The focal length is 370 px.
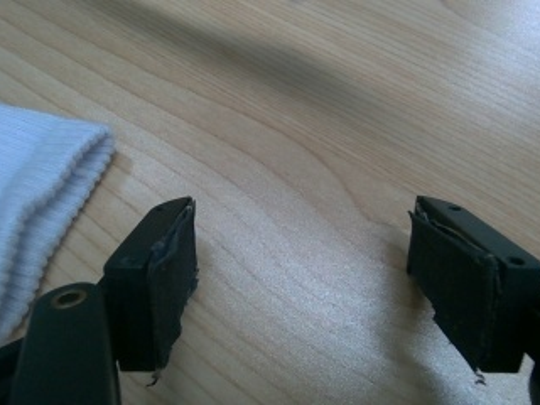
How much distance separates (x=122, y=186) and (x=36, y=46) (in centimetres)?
8.1

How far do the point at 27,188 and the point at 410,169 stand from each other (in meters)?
0.119

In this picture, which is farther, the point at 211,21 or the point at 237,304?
the point at 211,21

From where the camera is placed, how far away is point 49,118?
12.5 cm

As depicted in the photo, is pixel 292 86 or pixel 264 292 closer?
pixel 264 292

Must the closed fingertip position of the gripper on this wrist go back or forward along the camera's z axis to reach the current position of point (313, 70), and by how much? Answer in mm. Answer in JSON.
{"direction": "forward", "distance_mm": 29}

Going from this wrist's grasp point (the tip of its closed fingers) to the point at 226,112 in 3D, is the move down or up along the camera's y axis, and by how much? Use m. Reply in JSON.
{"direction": "up", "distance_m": 0.039}

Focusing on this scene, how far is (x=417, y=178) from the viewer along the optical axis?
12.1 centimetres

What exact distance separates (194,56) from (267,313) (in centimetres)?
10.3

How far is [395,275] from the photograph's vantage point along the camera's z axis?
0.107m

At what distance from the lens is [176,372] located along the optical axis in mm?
97

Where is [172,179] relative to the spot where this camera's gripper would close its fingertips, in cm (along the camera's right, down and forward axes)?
(-4.1, -1.4, 1.0)

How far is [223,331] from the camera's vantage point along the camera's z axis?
101 mm

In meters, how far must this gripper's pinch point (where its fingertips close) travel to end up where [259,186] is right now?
0.019

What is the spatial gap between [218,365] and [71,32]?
0.474 feet

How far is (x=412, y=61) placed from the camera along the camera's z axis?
0.143 m

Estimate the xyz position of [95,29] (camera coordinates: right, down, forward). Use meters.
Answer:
(-0.073, -0.073, 0.153)

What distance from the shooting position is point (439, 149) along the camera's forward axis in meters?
0.125

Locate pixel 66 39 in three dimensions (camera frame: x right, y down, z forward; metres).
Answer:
(-0.084, -0.067, 0.151)

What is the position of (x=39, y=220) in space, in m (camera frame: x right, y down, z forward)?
(-0.068, 0.005, 0.108)

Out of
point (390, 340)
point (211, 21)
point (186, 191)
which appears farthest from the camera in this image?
point (211, 21)

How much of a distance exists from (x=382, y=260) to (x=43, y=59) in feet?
0.492

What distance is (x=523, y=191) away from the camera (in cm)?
11.8

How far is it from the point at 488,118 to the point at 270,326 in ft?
0.346

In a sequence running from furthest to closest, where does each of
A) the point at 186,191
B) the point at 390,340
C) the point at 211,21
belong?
the point at 211,21
the point at 186,191
the point at 390,340

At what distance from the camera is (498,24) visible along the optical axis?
0.151 meters

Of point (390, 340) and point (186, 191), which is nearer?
point (390, 340)
